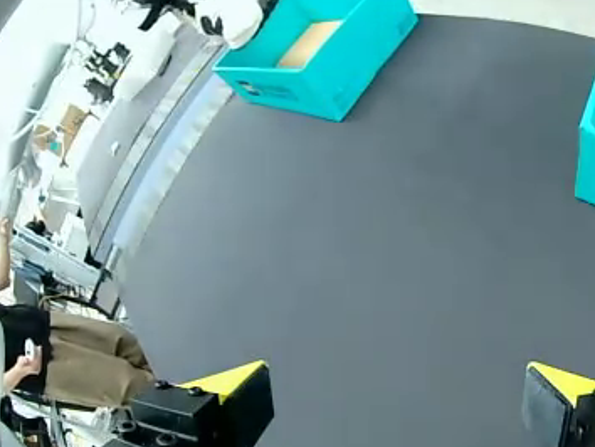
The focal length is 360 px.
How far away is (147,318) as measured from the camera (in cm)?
81.3

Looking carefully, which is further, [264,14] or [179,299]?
[179,299]

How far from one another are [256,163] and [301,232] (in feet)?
0.766

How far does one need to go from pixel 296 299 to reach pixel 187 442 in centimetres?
47.1

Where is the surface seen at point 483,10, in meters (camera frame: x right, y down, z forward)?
(0.967, -1.266, 1.568)

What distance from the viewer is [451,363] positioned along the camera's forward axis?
35.9cm

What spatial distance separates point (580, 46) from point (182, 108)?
4.299ft

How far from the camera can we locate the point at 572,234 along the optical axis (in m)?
0.320

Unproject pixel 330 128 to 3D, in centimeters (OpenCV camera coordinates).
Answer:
(5.6, -17.8, 64.7)

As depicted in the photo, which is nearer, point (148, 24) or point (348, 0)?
point (148, 24)

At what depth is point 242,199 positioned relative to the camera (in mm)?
721

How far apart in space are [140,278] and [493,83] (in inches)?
36.77

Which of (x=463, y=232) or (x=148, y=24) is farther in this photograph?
(x=148, y=24)

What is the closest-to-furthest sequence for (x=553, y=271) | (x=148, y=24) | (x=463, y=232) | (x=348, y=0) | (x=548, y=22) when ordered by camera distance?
(x=553, y=271), (x=463, y=232), (x=148, y=24), (x=348, y=0), (x=548, y=22)

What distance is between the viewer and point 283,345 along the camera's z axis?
1.708ft

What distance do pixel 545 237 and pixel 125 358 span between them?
162.7cm

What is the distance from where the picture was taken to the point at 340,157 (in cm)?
59.8

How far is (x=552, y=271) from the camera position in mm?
323

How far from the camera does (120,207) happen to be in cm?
129.4

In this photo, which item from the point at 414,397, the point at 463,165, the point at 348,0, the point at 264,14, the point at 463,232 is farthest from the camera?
the point at 348,0

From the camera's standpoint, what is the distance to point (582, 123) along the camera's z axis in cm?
23.5

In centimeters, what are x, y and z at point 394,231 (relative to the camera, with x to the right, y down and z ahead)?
(13.3, 1.0, 47.7)

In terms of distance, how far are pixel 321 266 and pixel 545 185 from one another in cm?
33.9
